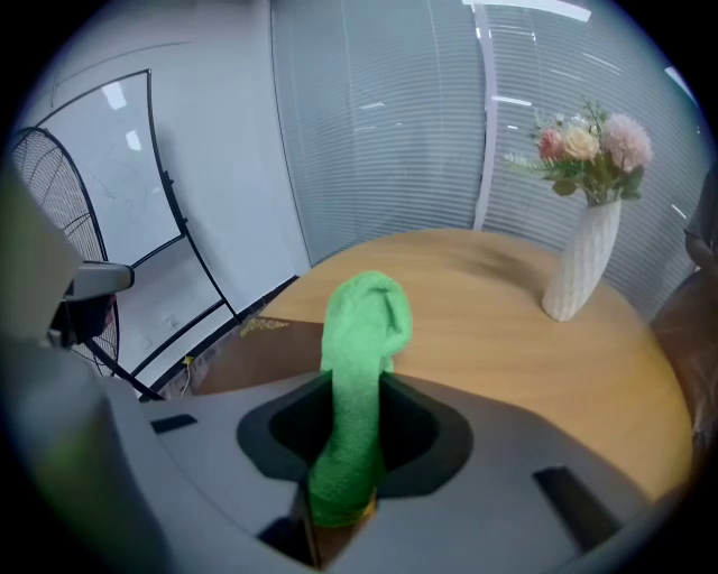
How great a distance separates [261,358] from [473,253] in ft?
1.426

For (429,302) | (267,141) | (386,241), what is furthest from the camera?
(267,141)

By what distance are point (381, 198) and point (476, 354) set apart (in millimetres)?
716

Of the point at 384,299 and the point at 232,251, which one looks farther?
the point at 232,251

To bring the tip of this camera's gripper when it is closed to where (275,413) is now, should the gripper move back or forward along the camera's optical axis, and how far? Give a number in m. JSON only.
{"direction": "back", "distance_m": 0.054}

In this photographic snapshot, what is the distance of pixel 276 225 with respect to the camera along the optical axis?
121.1cm

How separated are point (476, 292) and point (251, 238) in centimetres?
134.8

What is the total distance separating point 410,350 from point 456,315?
0.087 meters

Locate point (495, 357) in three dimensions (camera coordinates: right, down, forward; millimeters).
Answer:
(152, 79, 153)

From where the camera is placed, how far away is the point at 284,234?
1273 millimetres

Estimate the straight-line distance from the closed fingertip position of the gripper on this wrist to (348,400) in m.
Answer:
0.025

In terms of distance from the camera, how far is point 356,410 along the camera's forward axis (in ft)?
0.268

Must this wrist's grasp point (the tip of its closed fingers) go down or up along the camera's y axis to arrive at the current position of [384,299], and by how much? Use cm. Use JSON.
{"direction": "up", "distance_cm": 4.5}

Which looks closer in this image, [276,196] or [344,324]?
[344,324]

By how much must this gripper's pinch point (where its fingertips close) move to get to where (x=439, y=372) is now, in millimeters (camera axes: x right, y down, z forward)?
(87, 34, 45)

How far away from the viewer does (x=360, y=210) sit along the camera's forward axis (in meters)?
0.796

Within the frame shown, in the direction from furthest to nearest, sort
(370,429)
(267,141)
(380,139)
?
(267,141) > (380,139) > (370,429)

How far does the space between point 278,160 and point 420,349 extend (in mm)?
1279

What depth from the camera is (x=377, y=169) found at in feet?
2.083

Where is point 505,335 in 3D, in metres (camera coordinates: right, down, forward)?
(0.185, 0.062, 0.172)

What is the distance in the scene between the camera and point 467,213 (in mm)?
532

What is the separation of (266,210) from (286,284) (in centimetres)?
66.9

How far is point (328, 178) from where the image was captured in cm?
79.8

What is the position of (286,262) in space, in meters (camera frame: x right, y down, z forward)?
(-0.650, -0.213, 1.413)

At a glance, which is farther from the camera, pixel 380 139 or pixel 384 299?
pixel 380 139

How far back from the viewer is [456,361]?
158 millimetres

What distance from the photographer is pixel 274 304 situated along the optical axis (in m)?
0.254
